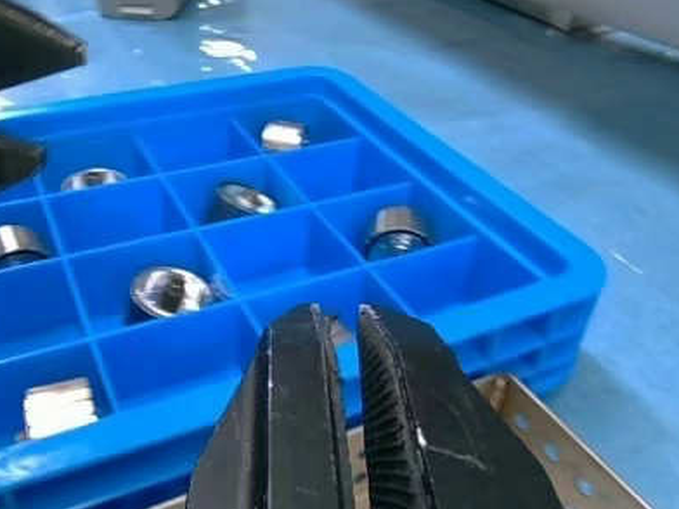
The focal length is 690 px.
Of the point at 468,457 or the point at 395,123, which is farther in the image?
the point at 395,123

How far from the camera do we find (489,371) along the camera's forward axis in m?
0.234

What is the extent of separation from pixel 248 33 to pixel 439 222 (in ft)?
1.251

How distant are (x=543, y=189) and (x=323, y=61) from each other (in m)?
0.239

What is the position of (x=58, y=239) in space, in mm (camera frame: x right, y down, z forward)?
(-118, -6, 275)

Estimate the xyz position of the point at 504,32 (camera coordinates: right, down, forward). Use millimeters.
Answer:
(156, -212, 671)

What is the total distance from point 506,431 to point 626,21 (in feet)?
2.161

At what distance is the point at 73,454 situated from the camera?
0.168 meters

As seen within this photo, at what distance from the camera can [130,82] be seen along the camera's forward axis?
20.07 inches

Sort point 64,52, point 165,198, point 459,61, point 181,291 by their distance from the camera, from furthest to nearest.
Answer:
1. point 459,61
2. point 165,198
3. point 181,291
4. point 64,52

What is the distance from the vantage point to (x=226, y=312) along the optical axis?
0.248m

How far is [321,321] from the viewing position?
9.1 centimetres

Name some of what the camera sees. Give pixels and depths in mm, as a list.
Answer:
- metal rollers (175, 291): 265 mm

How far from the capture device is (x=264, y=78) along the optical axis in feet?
1.268

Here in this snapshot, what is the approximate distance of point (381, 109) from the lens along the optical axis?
0.367 meters

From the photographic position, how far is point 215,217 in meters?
0.323

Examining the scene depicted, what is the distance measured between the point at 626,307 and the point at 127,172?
0.846 ft

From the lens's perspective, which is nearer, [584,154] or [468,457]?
[468,457]
